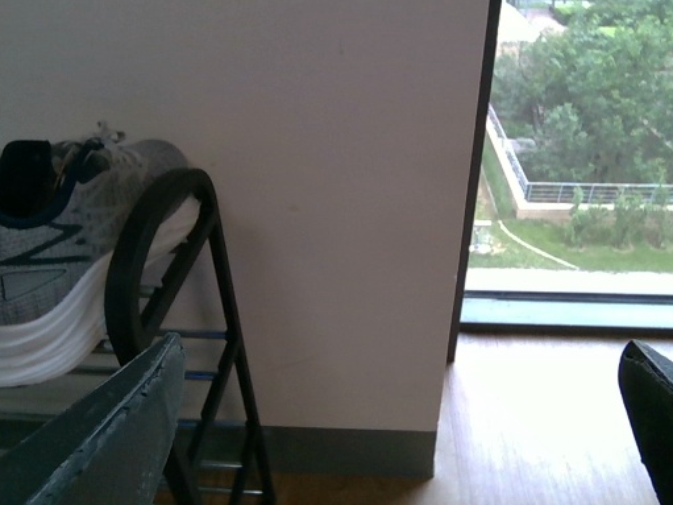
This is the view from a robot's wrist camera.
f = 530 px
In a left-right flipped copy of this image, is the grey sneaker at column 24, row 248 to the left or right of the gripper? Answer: Right
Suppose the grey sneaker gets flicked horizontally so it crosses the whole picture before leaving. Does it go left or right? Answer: Right
